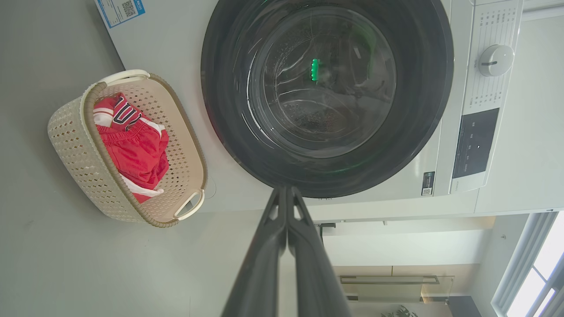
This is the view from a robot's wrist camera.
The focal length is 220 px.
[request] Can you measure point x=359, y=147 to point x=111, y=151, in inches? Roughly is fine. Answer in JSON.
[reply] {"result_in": 19}
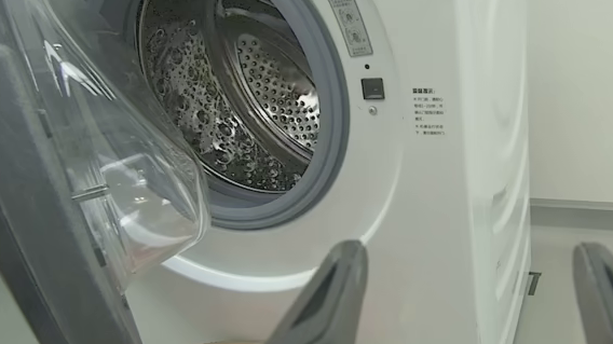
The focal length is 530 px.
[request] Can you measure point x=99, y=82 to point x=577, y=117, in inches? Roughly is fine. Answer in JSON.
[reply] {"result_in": 36}
